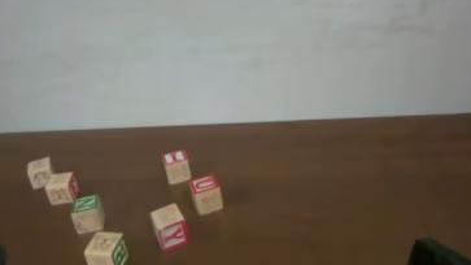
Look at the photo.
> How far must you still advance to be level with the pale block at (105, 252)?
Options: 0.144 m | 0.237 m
0.237 m
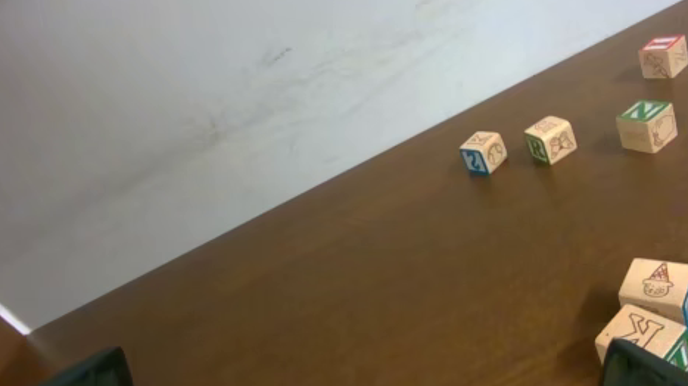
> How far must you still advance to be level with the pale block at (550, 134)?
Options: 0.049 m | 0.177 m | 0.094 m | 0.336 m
0.336 m
